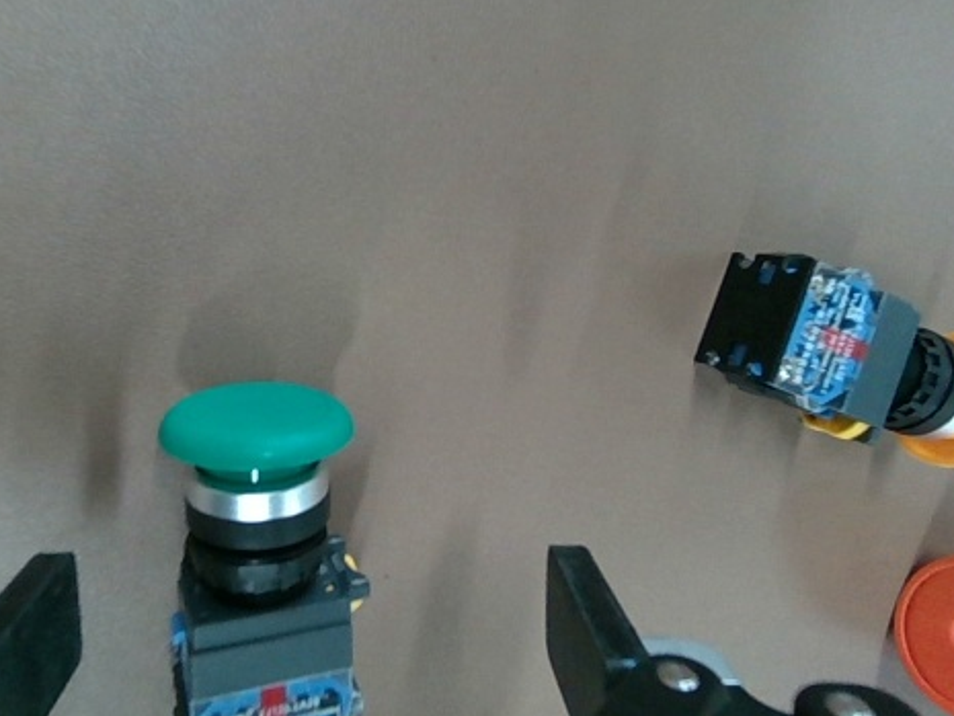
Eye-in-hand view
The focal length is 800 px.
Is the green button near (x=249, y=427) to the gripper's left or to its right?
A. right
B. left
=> B.
